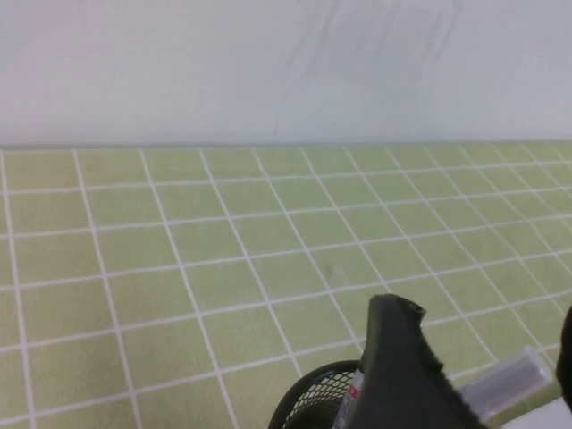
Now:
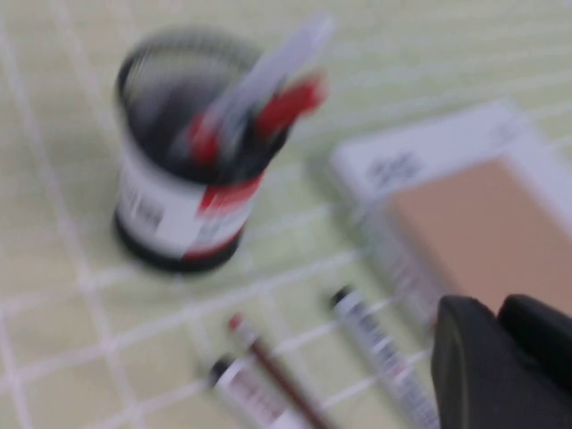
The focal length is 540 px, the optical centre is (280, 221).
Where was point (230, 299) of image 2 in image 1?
out of view
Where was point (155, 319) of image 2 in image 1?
out of view
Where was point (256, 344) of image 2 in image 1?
out of view
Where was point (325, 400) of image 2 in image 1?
out of view
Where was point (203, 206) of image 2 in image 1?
out of view
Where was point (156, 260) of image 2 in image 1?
out of view
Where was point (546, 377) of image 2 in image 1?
on the gripper
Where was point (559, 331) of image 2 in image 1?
on the gripper
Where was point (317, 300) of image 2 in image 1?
out of view
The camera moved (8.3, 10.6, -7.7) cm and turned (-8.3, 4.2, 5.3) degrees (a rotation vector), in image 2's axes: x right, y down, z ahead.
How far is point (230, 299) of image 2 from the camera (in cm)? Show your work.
Same point in image 1: out of view, so can't triangulate
Depth by eye ~ 34.6 cm
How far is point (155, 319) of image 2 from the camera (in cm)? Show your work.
Same point in image 1: out of view, so can't triangulate
Depth by eye ~ 32.5 cm
